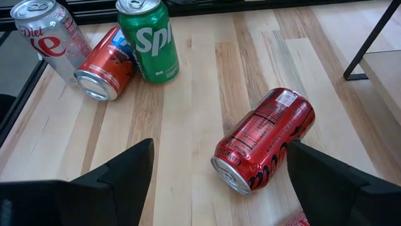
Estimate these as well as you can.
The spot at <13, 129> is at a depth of 0.30 m.
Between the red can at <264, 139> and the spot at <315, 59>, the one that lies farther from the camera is the spot at <315, 59>.
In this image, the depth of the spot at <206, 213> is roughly 0.22 m.
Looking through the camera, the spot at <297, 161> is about 0.09 m away.
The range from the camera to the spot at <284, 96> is 0.23 m.
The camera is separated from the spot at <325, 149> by 0.25 m.
